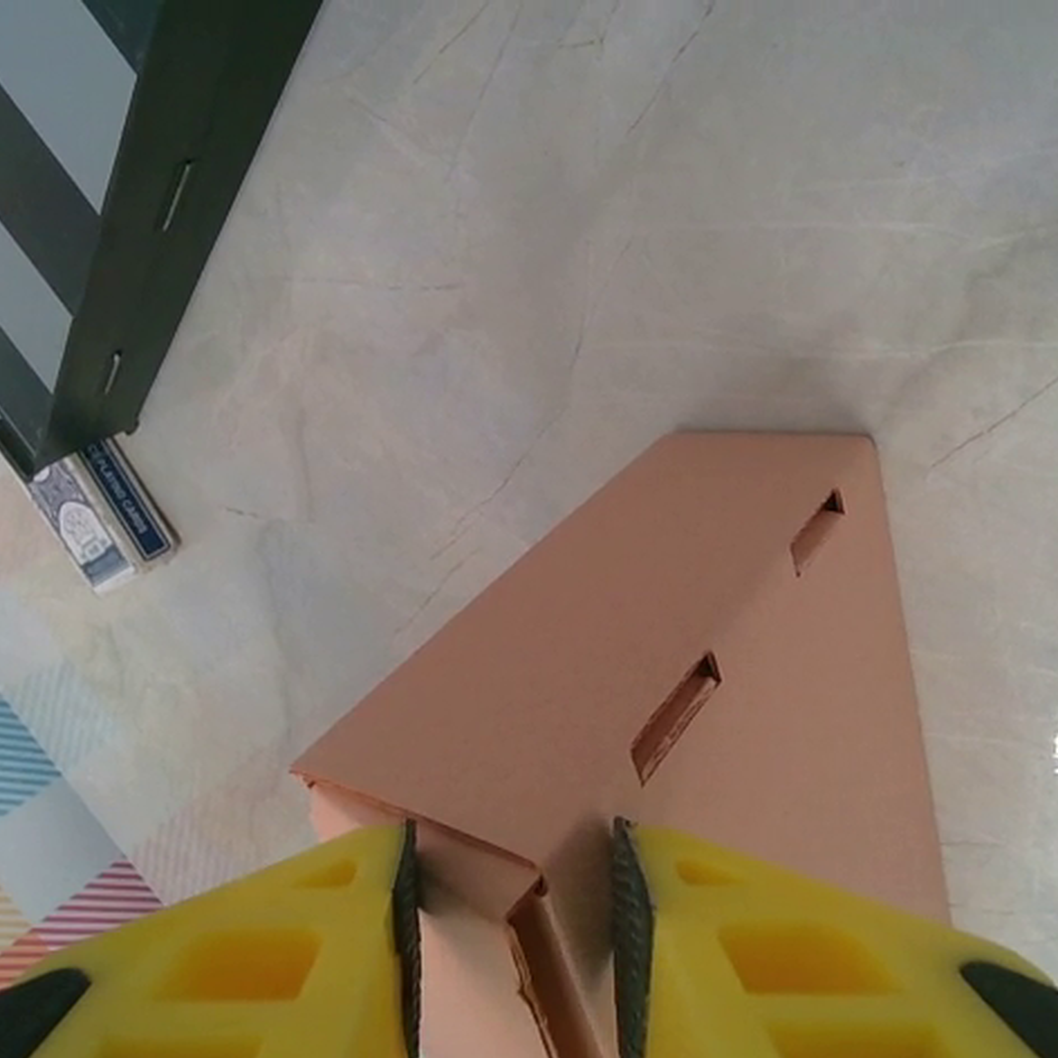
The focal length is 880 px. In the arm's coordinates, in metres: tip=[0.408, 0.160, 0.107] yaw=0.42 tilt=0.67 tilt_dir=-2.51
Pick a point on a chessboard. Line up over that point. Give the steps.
Chessboard: pixel (25, 166)
Where the gripper would land: (519, 873)
Error right in the image ≈ -0.181 m
Error up in the image ≈ 0.044 m
Image right, in the arm's axes = (cos(yaw), sin(yaw)) = (cos(0.42), sin(0.42)) = (0.913, 0.408)
Image up, in the arm's axes = (-sin(yaw), cos(yaw)) = (-0.408, 0.913)
Move = error right × image right + error up × image up = -0.181 × (0.913, 0.408) + 0.044 × (-0.408, 0.913) = (-0.183, -0.034) m
Target = tip + move = (0.408, 0.160) + (-0.183, -0.034) = (0.225, 0.126) m
Length of the move = √((-0.183)² + (-0.034)²) = 0.186 m
Already lined up (within 0.02 m)? 0.186 ≥ 0.02, so no
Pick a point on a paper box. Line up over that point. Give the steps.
Paper box: pixel (687, 662)
Where the gripper would land: (519, 873)
Error right in the image ≈ 0.002 m
Error up in the image ≈ 0.010 m
Image right, in the arm's axes = (cos(yaw), sin(yaw)) = (cos(0.42), sin(0.42)) = (0.913, 0.408)
Image up, in the arm's axes = (-sin(yaw), cos(yaw)) = (-0.408, 0.913)
Move = error right × image right + error up × image up = 0.002 × (0.913, 0.408) + 0.010 × (-0.408, 0.913) = (-0.002, 0.010) m
Target = tip + move = (0.408, 0.160) + (-0.002, 0.010) = (0.406, 0.170) m
Length of the move = √((-0.002)² + 0.010²) = 0.010 m
Already lined up (within 0.02 m)? 0.010 < 0.02, so yes
